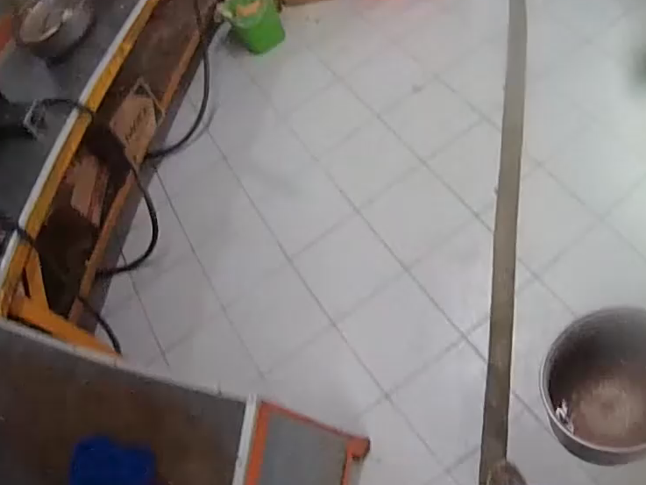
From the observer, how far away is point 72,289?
1.832 metres

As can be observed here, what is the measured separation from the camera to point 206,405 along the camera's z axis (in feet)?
3.064

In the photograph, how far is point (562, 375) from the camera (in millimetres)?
773

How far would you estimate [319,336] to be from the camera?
178.9 cm

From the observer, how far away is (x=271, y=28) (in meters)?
2.491

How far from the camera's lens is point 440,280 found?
5.659ft

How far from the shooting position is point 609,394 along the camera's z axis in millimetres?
764

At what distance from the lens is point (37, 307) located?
1.409 m
